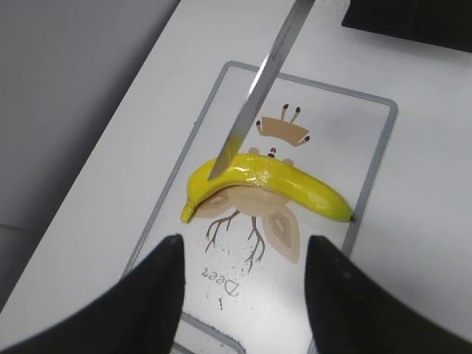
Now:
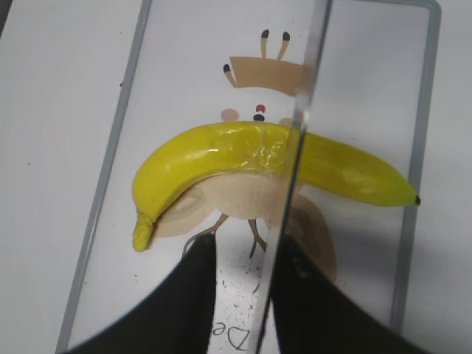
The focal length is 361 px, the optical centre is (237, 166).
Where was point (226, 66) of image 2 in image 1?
[258, 121]
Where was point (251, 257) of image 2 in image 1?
[248, 239]
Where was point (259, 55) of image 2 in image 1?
[280, 118]
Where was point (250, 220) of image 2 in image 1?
[252, 217]
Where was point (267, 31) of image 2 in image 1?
[287, 105]
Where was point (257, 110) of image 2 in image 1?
[271, 151]
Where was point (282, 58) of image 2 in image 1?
[293, 122]
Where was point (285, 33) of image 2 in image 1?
[298, 108]
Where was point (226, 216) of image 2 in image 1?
[239, 212]
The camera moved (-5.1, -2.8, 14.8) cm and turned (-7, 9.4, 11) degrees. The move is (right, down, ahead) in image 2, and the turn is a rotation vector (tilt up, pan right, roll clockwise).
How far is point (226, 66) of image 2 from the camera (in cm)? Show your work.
Match in image 1: (258, 121)
Lens distortion: small
Without the rotation = (258, 121) rotated by (7, -9.4, -11) degrees = (185, 78)
Disparity in x = 185 - 226 = -41 px
Pixels from centre = 185 - 237 = -52 px
Depth = (focal length * move right - pixels from centre * move ahead) / disparity = (361 * (-5.1) - (-52) * 14.8) / (-41) = (-1841.1 - (-769.6)) / (-41) = -1071.5 / (-41) = 26.1 cm
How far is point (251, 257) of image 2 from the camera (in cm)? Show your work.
Match in image 1: (248, 239)
Lens distortion: small
Without the rotation = (248, 239) rotated by (7, -9.4, -11) degrees = (199, 197)
Disparity in y = 197 - 257 = -60 px
Pixels from centre = 197 - 166 = 31 px
Depth = (focal length * move down - pixels from centre * move ahead) / disparity = (361 * (-2.8) - 31 * 14.8) / (-60) = (-1010.8 - 458.8) / (-60) = -1469.6 / (-60) = 24.5 cm
